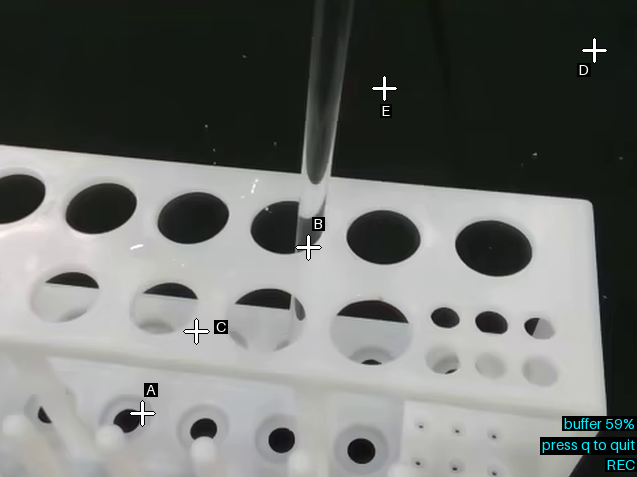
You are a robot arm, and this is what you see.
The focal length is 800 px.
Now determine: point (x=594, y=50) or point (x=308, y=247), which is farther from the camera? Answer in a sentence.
Between point (x=594, y=50) and point (x=308, y=247), the greater distance from the camera belongs to point (x=594, y=50).

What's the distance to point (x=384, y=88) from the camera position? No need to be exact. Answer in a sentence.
Point (x=384, y=88) appears at a camera distance of 398 millimetres.

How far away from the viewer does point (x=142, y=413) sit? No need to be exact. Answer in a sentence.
Point (x=142, y=413) appears at a camera distance of 291 millimetres.

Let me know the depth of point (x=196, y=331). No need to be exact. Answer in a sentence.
The estimated depth of point (x=196, y=331) from the camera is 214 millimetres.

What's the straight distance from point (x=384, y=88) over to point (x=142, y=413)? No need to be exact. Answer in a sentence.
From point (x=384, y=88) to point (x=142, y=413) it is 199 millimetres.

